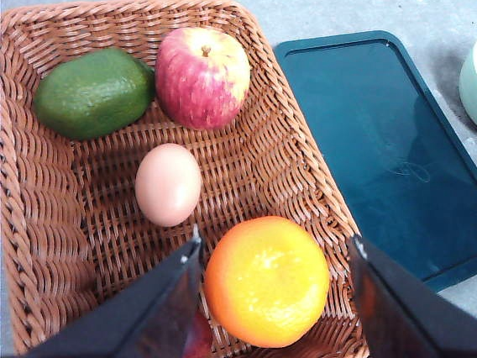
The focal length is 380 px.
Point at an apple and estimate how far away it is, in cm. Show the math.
Position in the image: (202, 67)
Endpoints: (202, 28), (202, 128)
Span in the image = 128 - 28 = 100 px
Physical span ≈ 7.6 cm
Depth = focal length · physical span / span in the image = 380 · 7.6 / 100 = 28.9 cm
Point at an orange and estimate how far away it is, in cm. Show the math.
Position in the image: (265, 288)
Endpoints: (239, 338), (296, 225)
Span in the image = √((296 - 239)² + (338 - 225)²) = 127 px
Physical span ≈ 7.4 cm
Depth = focal length · physical span / span in the image = 380 · 7.4 / 127 = 22.1 cm
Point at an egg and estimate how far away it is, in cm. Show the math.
Position in the image: (169, 175)
Endpoints: (168, 144), (168, 226)
Span in the image = 226 - 144 = 82 px
Physical span ≈ 5.7 cm
Depth = focal length · physical span / span in the image = 380 · 5.7 / 82 = 26.4 cm
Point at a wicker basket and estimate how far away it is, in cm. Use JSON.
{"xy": [79, 239], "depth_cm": 25.1}
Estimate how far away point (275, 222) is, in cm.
24.4
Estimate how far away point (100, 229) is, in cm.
26.5
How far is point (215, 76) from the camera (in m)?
0.266
